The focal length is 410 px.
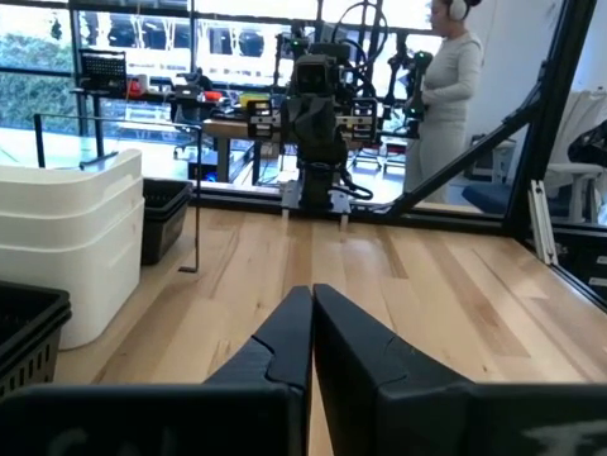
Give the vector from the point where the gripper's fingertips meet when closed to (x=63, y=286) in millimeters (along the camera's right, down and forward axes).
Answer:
(-161, 19, 150)

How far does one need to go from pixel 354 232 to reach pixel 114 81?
3.53 meters

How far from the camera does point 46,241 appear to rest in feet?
0.81

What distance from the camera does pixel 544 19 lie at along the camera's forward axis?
11.136 feet

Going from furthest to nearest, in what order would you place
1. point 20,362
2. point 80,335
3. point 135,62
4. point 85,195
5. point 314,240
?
point 135,62 → point 314,240 → point 80,335 → point 85,195 → point 20,362

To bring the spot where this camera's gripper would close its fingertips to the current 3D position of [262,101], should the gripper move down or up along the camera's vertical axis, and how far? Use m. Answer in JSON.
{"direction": "up", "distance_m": 0.213}

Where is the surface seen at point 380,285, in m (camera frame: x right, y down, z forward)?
(0.097, 0.075, 0.539)

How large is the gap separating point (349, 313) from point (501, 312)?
48.9 cm

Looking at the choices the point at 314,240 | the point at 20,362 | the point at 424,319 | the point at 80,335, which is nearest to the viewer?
the point at 20,362

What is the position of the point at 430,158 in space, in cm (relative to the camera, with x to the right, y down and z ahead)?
(68.6, -37.5, 229.5)

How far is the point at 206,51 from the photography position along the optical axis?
3498mm

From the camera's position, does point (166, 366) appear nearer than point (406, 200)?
Yes

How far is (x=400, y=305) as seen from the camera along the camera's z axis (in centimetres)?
49.6

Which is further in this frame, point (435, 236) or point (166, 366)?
point (435, 236)

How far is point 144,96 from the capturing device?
349.5 cm

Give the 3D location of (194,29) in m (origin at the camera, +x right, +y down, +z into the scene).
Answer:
(-0.940, -1.690, 3.434)

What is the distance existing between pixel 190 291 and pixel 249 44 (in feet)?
11.32

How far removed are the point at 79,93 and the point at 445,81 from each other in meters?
3.03

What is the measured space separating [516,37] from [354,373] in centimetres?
407.7

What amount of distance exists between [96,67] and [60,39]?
1.484ft

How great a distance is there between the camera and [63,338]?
278mm

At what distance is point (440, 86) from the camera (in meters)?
2.16

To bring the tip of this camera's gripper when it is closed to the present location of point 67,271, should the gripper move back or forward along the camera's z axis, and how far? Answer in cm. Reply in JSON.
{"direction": "forward", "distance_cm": 14.8}

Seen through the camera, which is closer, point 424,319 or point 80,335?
point 80,335

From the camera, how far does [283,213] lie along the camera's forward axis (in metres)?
0.76

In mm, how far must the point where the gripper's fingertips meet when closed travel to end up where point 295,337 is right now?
36

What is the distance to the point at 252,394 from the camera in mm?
35
